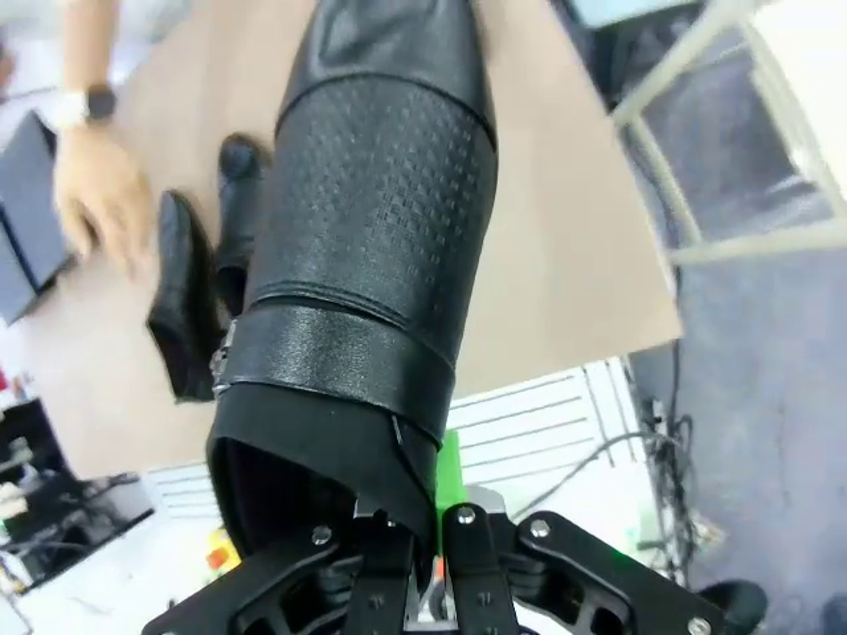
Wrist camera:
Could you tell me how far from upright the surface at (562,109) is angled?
About 90°.
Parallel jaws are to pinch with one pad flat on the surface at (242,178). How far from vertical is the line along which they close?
About 25°.
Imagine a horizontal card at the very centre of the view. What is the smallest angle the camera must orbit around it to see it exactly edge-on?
About 67°.
